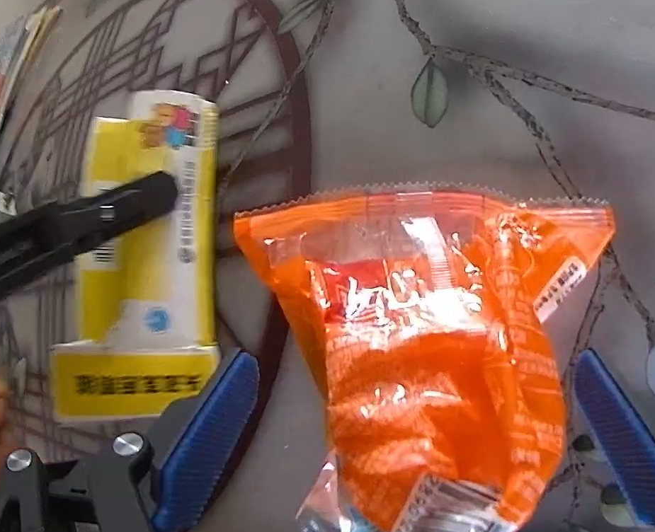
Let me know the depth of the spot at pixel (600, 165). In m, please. 0.126 m
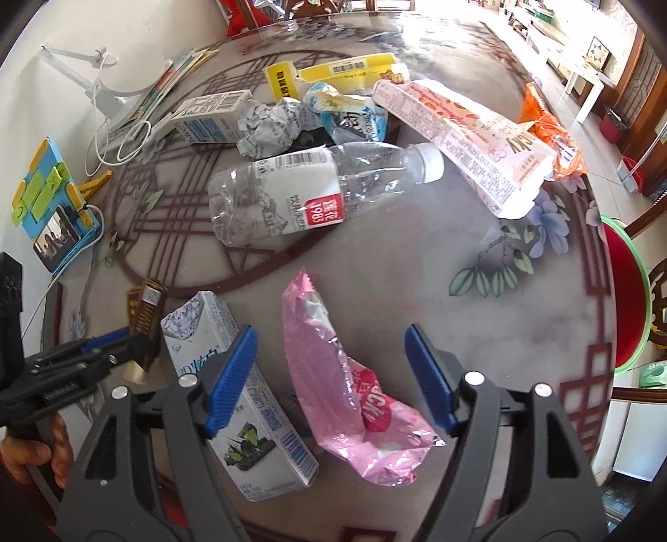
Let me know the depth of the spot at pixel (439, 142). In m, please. 0.166 m
